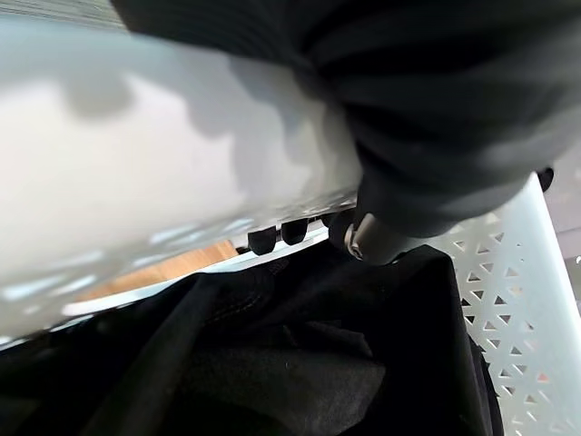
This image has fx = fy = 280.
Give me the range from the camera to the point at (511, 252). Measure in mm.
162 mm
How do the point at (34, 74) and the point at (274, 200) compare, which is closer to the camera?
the point at (34, 74)
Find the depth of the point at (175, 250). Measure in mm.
77 mm
